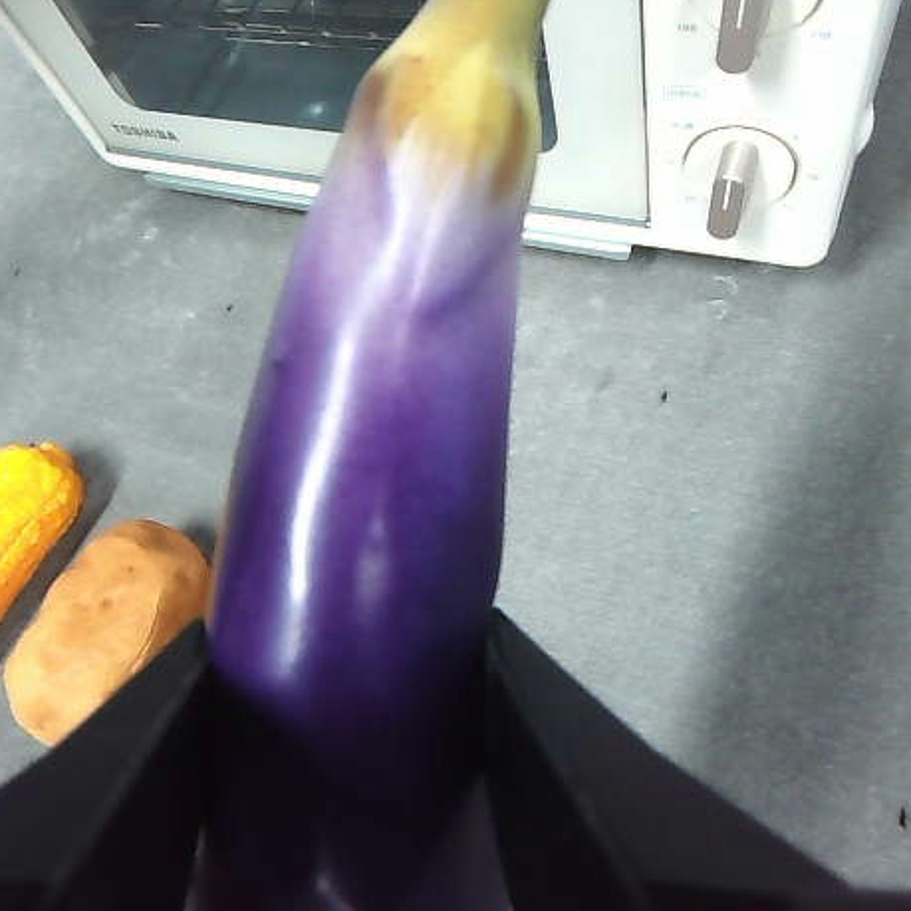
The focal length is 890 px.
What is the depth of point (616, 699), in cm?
31.6
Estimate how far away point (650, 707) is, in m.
0.312
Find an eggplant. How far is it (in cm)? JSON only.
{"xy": [376, 497], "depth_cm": 9.4}
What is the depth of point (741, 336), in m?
0.367
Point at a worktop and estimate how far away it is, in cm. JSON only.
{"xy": [723, 475], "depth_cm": 34.2}
